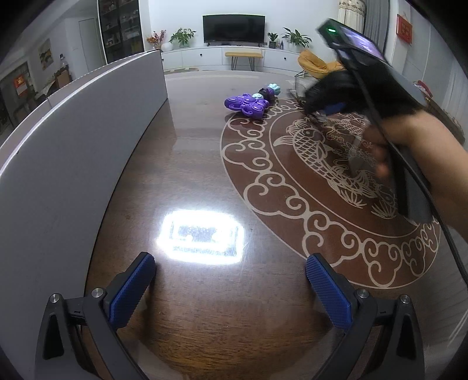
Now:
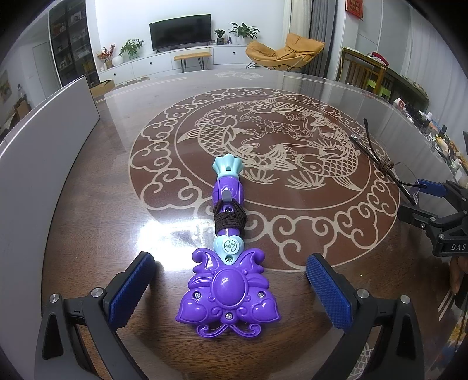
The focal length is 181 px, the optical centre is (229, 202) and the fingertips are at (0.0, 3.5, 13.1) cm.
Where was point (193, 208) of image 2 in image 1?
[302, 220]
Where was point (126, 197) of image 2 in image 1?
[225, 192]
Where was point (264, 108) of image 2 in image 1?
[343, 129]
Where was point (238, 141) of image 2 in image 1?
[330, 159]
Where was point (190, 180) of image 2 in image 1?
[295, 190]
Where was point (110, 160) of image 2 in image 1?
[194, 145]
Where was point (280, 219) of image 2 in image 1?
[369, 241]
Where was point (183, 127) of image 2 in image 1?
[275, 130]
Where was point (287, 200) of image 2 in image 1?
[373, 225]
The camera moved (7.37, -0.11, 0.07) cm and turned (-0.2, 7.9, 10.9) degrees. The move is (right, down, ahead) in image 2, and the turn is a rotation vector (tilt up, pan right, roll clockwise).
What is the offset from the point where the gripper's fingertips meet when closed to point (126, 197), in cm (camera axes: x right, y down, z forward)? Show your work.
In image 1: (225, 192)
Lens distortion: too large to triangulate
Estimated depth ~ 15.6 cm
Right of the camera ~ -10.1 cm
Down from the camera ~ -0.5 cm
From the fingertips = (right, down, depth) - fingertips = (-10.1, -0.5, 15.6) - (0.0, 3.5, 13.1) = (-10.1, -4.0, 2.5) cm
Would the fingertips close on that exact spot? no
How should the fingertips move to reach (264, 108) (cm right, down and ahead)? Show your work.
In image 1: (343, 129)
Lens distortion: too large to triangulate
Estimated depth ~ 26.0 cm
Right of the camera ~ 5.7 cm
Down from the camera ~ -15.2 cm
From the fingertips = (right, down, depth) - fingertips = (5.7, -15.2, 26.0) - (0.0, 3.5, 13.1) = (5.7, -18.7, 12.9) cm
Would the fingertips close on that exact spot? no
